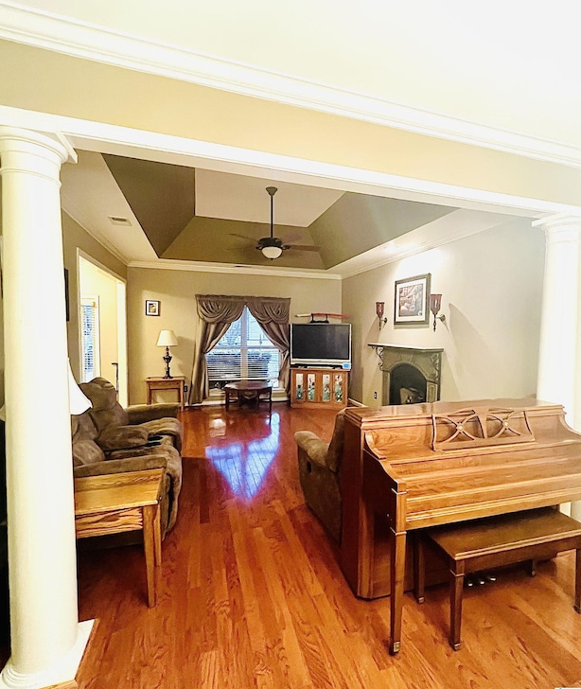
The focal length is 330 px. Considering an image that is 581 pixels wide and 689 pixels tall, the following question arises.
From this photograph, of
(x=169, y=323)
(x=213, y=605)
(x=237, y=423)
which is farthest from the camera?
(x=169, y=323)

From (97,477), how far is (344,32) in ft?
8.50

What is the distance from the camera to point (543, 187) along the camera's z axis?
2.24 metres

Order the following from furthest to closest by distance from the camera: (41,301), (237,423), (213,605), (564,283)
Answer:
(237,423), (564,283), (213,605), (41,301)

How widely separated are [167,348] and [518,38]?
19.8 feet

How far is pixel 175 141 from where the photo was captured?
4.98 feet

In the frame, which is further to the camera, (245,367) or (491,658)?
(245,367)

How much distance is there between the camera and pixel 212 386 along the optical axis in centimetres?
659

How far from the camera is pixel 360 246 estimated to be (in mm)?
5047

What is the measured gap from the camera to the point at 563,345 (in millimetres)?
2366

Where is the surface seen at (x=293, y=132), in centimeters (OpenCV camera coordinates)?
(2, -109, 172)

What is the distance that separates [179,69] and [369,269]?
16.2 feet

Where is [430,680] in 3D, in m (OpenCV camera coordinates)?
(0.61, 1.46, 1.46)

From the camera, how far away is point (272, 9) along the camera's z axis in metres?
1.31

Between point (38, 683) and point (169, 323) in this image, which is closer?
point (38, 683)

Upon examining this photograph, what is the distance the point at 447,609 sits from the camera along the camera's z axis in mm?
1843

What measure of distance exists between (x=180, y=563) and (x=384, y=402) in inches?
155

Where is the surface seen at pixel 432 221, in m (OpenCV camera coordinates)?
(1.51, -1.30, 3.55)

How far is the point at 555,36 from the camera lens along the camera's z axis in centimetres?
144

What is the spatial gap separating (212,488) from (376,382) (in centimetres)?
358

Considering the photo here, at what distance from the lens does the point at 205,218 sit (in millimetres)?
5480

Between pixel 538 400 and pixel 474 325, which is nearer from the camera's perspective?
pixel 538 400

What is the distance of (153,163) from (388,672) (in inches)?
140
